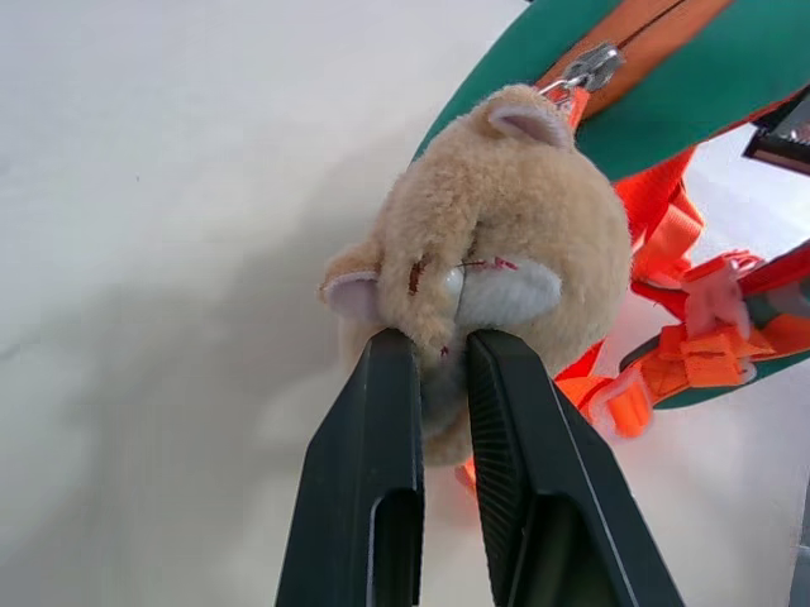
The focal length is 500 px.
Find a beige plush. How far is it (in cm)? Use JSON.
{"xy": [499, 233], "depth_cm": 9.0}
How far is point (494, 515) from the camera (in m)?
0.070
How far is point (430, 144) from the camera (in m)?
0.098
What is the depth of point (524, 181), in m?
0.089
